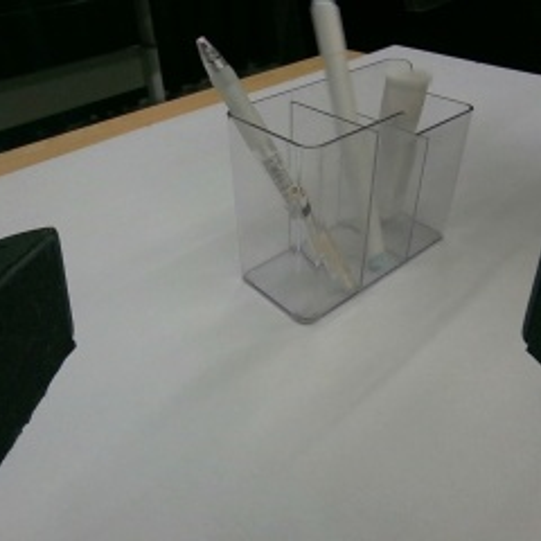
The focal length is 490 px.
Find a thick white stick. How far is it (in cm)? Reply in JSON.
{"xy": [402, 118], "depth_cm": 22.5}
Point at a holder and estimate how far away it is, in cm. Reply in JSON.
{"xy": [359, 215], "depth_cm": 23.9}
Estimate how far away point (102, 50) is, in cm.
192.8
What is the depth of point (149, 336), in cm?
25.8
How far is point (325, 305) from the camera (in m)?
0.26
